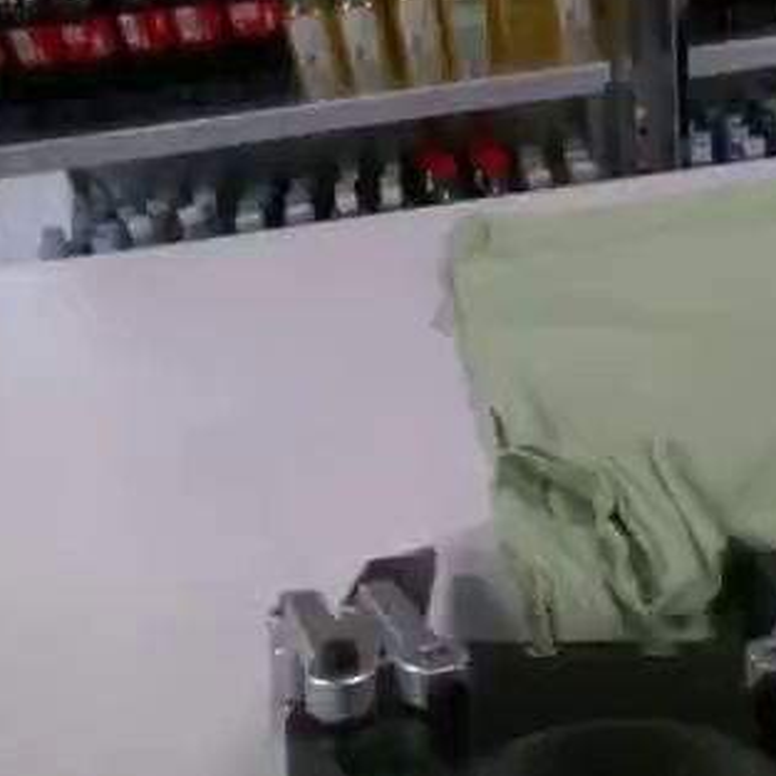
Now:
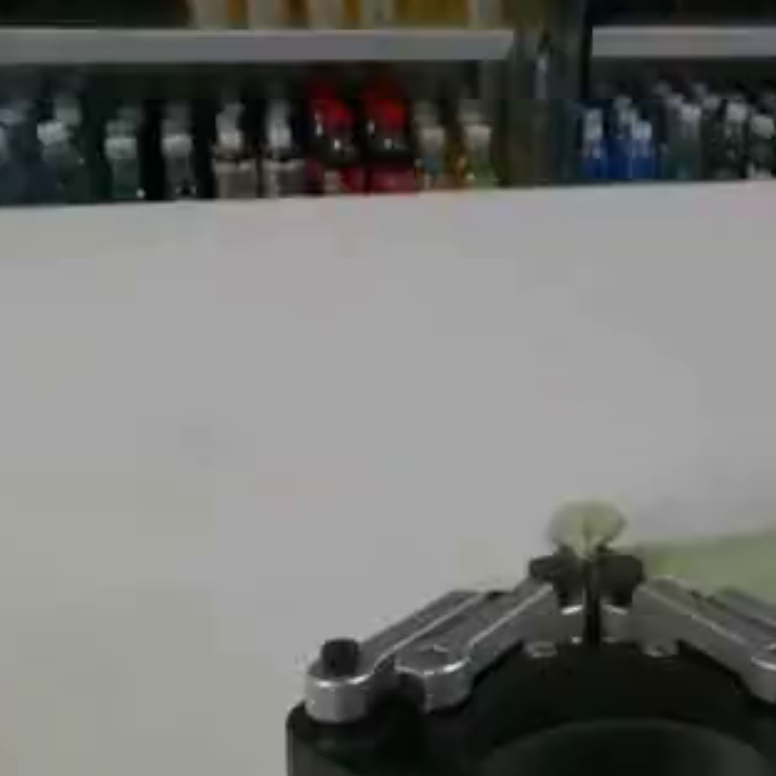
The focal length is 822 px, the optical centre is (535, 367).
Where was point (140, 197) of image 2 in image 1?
hidden
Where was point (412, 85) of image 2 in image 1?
[519, 134]
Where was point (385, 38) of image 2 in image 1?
[483, 87]
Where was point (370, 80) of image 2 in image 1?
[477, 134]
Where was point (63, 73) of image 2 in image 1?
[201, 164]
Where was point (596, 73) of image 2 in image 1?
[696, 93]
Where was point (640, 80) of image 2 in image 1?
[750, 98]
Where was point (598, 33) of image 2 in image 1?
[694, 52]
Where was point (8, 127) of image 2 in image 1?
[155, 216]
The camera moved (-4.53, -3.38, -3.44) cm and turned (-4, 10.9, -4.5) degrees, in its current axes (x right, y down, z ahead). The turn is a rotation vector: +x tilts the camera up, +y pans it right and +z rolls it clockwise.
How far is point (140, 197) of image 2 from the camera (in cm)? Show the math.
Same point in image 1: hidden, so can't triangulate
Estimated depth: about 115.8 cm
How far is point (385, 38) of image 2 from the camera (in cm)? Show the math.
Same point in image 1: (483, 87)
Lens distortion: small
Without the rotation = (483, 87) rotated by (4, -10.9, 4.5) degrees = (345, 2)
Shift in x = 345 - 385 = -40 px
Pixels from centre = 345 - 535 = -190 px
Depth = (focal length * move right - pixels from centre * move ahead) / shift = (822 * (-4.53) - (-190) * (-3.44)) / (-40) = (-3723.66 - 653.6) / (-40) = -4377.26 / (-40) = 109.4 cm
